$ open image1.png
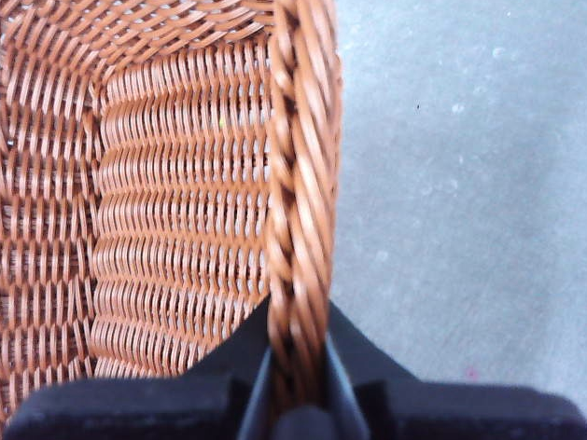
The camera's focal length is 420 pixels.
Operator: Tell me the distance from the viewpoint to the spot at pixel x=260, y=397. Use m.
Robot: Approx. 0.083 metres
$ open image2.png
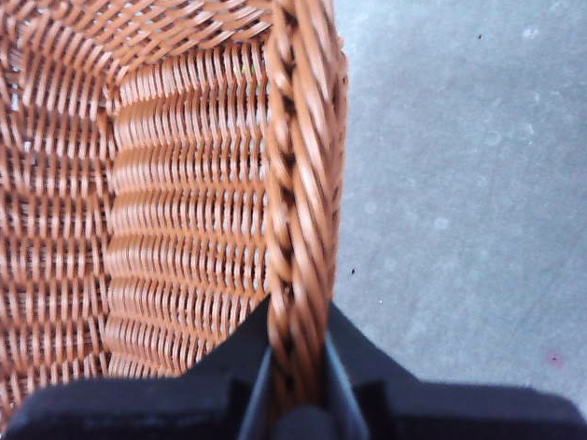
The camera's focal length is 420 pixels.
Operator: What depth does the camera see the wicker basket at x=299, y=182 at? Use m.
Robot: Approx. 0.093 metres
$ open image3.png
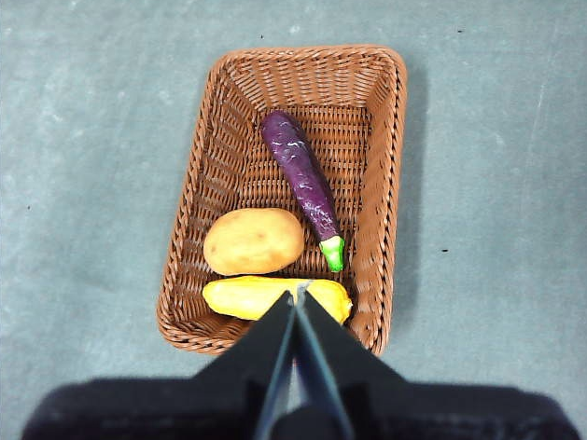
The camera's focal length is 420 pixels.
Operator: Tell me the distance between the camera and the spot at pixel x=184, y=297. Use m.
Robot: Approx. 0.377 metres
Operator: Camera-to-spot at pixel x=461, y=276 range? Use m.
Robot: Approx. 0.378 metres
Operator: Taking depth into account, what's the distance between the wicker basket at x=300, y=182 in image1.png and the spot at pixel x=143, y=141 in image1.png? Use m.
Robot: Approx. 0.158 metres
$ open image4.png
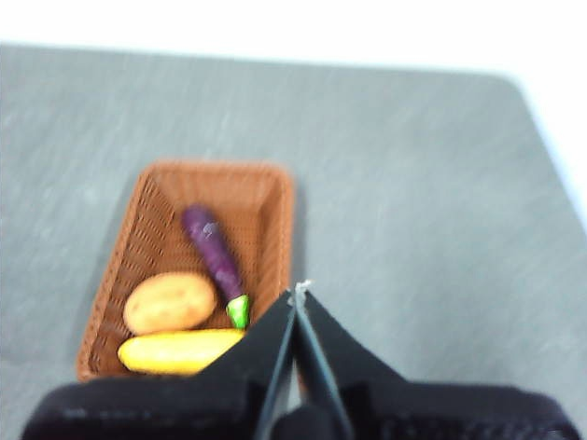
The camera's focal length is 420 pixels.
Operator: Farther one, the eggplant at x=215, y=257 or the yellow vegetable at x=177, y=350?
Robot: The eggplant
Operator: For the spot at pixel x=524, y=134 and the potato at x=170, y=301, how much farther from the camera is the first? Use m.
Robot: Approx. 0.273 metres
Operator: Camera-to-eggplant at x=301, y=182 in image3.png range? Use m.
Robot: Approx. 0.384 metres
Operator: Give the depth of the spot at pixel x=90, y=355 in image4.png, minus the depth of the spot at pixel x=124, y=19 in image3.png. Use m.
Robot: -0.162 metres
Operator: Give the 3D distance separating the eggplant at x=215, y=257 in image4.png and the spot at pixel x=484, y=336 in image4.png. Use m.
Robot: Approx. 0.324 metres
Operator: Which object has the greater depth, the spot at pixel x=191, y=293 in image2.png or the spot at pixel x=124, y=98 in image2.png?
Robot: The spot at pixel x=124, y=98 in image2.png
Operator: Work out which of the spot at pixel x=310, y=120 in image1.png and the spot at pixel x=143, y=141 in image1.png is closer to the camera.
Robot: The spot at pixel x=310, y=120 in image1.png
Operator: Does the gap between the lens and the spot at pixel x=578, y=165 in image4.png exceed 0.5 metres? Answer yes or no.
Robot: Yes
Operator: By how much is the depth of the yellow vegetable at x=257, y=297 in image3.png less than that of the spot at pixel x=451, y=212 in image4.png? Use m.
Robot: 0.233 metres
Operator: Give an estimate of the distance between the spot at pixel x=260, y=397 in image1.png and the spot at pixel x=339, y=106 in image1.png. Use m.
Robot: Approx. 0.064 metres
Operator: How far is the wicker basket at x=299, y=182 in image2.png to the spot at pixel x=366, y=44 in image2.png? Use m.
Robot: Approx. 0.376 metres
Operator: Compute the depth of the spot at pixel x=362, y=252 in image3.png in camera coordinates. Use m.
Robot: Approx. 0.375 metres
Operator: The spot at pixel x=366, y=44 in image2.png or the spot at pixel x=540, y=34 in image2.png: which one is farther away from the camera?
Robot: The spot at pixel x=366, y=44 in image2.png
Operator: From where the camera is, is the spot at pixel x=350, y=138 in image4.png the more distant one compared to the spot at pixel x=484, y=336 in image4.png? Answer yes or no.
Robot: Yes
